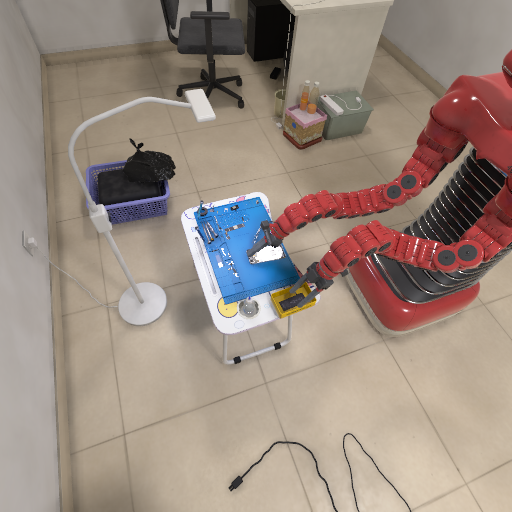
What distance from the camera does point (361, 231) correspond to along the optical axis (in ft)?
3.16

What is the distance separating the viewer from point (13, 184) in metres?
1.50

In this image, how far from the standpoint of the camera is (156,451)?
1.32m

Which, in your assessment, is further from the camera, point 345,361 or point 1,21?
point 1,21

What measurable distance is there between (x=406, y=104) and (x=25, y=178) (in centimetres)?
272.0

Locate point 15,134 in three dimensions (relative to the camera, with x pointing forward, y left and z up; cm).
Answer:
(168.9, 119.8, 60.5)

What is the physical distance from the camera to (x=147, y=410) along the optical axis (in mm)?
1397

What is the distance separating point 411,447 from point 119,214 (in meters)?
1.79

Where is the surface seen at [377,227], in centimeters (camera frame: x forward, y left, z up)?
(98.3, -35.2, 8.3)

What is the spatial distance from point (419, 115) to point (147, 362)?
2.64 meters

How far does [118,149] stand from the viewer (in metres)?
2.27

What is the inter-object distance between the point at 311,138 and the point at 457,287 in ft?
4.57

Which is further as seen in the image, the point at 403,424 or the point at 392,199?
the point at 403,424

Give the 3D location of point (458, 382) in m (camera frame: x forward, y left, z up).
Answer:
(1.525, -0.911, -0.569)

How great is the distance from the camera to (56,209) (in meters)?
1.96

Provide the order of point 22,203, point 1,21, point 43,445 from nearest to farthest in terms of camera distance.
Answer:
point 43,445
point 22,203
point 1,21

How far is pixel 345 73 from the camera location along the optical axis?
231.8cm

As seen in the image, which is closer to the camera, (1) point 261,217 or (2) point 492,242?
(2) point 492,242

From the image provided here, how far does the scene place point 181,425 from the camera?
137.3 cm

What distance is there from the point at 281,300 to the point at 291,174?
4.044 ft

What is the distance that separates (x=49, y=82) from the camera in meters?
2.67

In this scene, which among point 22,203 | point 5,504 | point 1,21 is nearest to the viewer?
point 5,504

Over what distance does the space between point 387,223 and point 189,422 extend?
151.6cm
